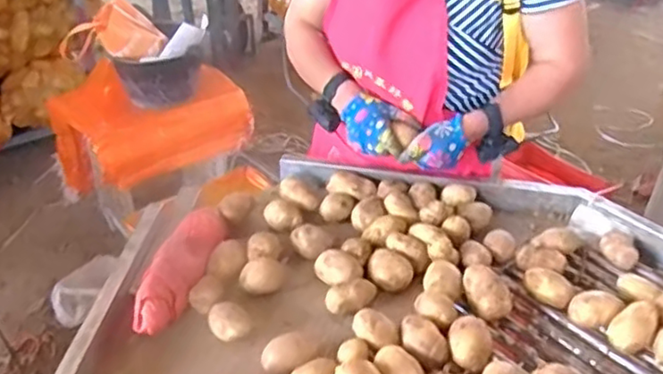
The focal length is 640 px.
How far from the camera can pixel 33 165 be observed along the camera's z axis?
7.930 ft

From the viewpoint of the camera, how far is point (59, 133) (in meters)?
2.121

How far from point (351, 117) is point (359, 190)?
0.141 metres

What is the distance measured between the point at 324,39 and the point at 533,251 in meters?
0.570

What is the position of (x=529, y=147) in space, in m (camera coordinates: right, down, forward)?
(0.566, -0.114, 1.818)

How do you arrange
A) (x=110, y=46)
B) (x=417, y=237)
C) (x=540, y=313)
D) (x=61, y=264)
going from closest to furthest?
(x=540, y=313), (x=417, y=237), (x=110, y=46), (x=61, y=264)

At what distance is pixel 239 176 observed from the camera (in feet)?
4.542

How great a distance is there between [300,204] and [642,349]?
59.0cm

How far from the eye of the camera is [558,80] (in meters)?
1.090

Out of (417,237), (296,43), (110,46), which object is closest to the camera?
(417,237)

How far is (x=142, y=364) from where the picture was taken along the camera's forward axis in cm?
88.1

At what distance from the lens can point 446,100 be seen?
110.4 cm

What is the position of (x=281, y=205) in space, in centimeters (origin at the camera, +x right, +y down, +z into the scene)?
(-8.9, 3.2, 111.9)

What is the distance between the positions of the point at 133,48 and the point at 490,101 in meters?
1.197

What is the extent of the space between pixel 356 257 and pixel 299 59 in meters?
0.459

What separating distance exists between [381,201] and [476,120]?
0.221 meters

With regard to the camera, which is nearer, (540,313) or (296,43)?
(540,313)

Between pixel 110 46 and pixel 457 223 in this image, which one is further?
pixel 110 46

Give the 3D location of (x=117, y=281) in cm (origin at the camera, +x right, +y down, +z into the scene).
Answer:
(-31.9, 14.1, 94.9)

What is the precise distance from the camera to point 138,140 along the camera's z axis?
1.898 metres

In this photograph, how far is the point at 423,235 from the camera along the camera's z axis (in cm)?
104.6

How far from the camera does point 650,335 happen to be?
869 mm

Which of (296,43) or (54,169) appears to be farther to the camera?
(54,169)
